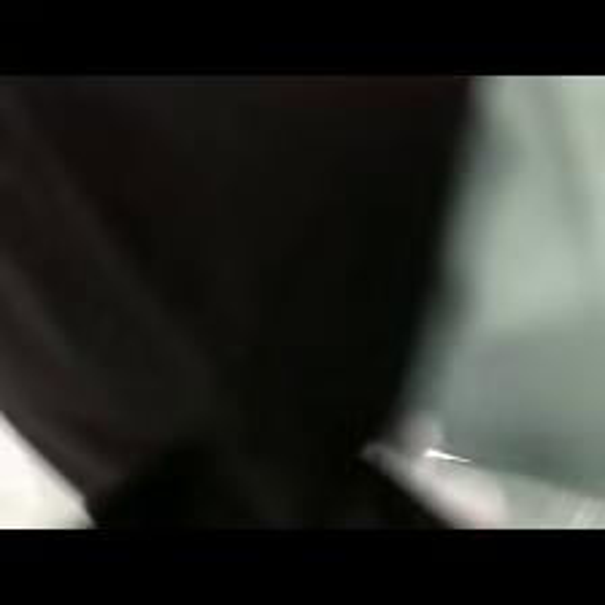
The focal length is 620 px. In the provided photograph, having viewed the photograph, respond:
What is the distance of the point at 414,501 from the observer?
145mm

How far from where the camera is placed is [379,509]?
0.479 ft

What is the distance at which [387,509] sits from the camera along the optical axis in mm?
143

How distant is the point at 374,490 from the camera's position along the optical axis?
0.153 m

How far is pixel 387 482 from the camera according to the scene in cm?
15.6

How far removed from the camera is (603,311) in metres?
0.113

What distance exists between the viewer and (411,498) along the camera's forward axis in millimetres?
147
